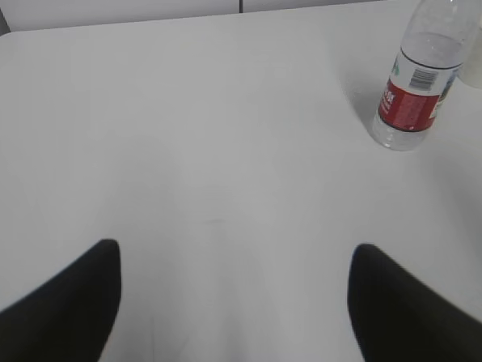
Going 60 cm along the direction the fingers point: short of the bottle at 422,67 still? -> No
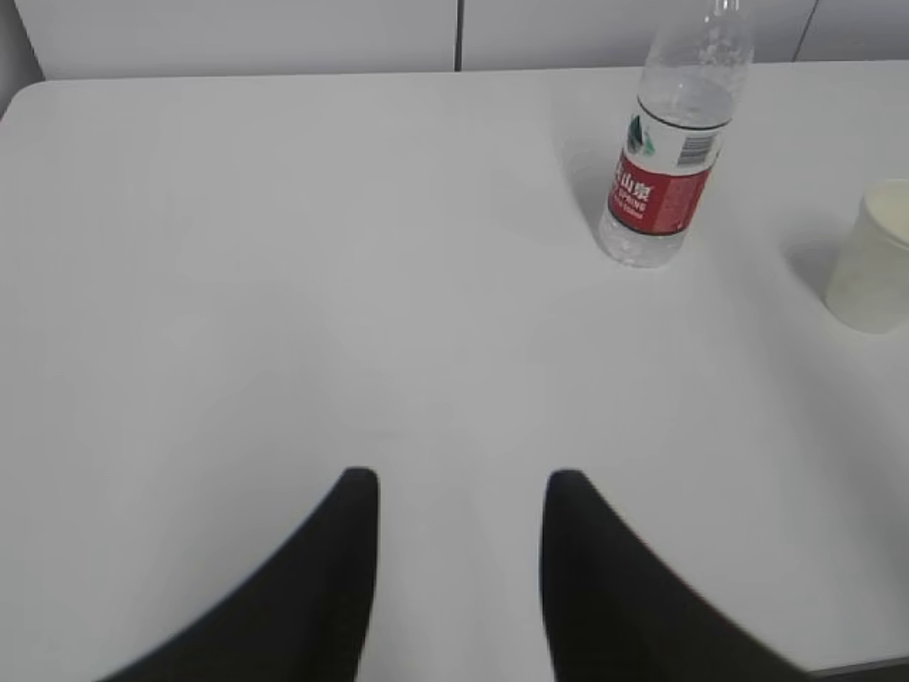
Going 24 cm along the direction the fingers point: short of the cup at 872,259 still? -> Yes
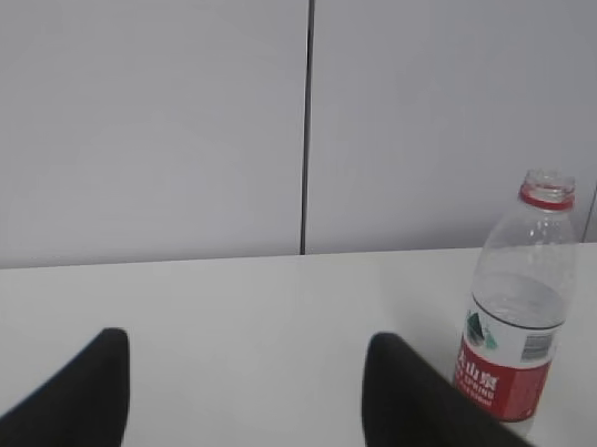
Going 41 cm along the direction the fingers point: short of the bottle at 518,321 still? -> No
